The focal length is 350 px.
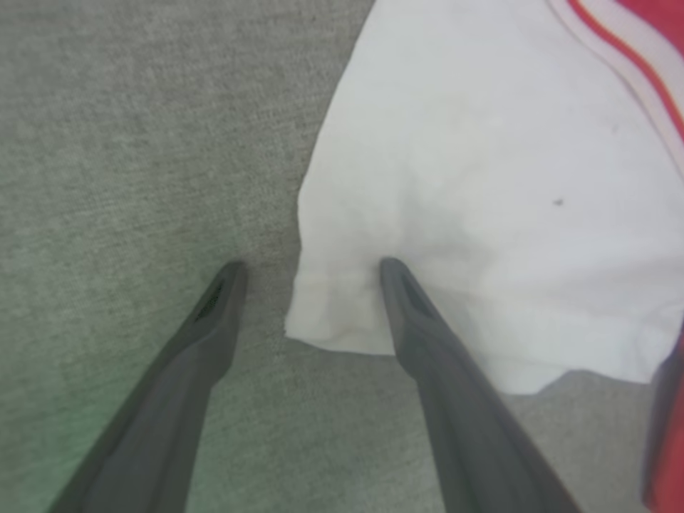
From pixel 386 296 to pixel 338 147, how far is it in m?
0.042

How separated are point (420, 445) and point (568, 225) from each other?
0.274ft

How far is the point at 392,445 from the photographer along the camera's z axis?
0.350ft

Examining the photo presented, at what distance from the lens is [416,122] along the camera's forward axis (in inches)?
3.79

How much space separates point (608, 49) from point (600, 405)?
0.412ft

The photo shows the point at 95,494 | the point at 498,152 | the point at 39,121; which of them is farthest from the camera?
the point at 498,152

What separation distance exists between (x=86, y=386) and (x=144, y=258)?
35 mm

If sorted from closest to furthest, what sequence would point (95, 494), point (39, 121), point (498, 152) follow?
point (95, 494), point (39, 121), point (498, 152)

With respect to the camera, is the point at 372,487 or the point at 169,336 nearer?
the point at 169,336

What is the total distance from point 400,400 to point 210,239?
0.234 ft

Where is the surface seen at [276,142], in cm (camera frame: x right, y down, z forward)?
(-1.7, -2.9, 8.7)

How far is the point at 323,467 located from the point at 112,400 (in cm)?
6.0

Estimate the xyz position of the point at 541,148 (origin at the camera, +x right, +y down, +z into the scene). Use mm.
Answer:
(62, -34, 108)

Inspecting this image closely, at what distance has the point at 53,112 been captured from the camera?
0.074 m

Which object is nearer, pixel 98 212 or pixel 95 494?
pixel 95 494

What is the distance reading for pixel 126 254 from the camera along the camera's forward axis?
8.1 cm

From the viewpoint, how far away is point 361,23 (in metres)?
0.090

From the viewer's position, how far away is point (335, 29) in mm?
88

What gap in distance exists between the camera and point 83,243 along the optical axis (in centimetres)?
7.9

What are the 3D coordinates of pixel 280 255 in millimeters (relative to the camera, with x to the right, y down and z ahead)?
(-16, 0, 90)

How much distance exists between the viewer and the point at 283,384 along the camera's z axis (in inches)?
3.73

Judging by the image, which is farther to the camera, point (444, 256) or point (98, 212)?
point (444, 256)

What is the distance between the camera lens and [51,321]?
0.258ft
